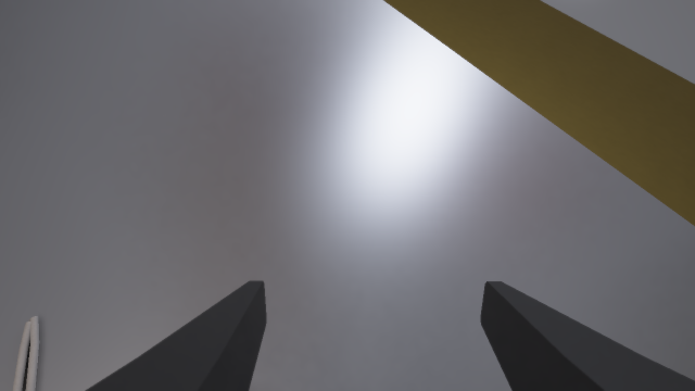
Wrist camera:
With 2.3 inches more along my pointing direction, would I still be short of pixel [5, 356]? No
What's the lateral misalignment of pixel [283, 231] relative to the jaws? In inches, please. Left by 1.9 inches
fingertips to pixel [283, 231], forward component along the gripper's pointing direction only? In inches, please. 4.4 inches
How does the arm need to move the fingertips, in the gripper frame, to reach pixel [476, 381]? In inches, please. Right by 2.4 inches; down by 3.3 inches; forward by 2.1 inches
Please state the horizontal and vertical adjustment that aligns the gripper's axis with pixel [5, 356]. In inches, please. Left by 6.2 inches; down by 1.9 inches
